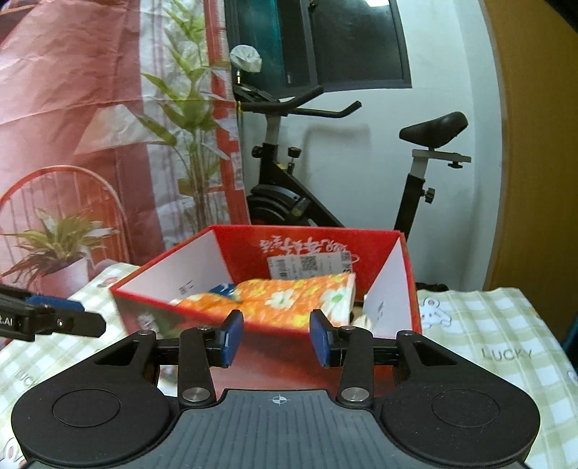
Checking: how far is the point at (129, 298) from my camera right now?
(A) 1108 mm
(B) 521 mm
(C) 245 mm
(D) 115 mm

C

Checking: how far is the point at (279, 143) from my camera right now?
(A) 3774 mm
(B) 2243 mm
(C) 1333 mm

C

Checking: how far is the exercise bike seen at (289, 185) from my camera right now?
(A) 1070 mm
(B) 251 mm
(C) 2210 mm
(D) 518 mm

A

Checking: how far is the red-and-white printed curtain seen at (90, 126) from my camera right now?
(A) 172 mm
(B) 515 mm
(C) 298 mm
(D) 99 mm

B

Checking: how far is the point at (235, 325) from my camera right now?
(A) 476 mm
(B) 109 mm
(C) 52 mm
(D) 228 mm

B

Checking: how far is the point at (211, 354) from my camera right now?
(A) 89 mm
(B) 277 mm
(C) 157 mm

A

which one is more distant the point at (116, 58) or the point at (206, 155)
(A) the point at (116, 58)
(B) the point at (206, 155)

B

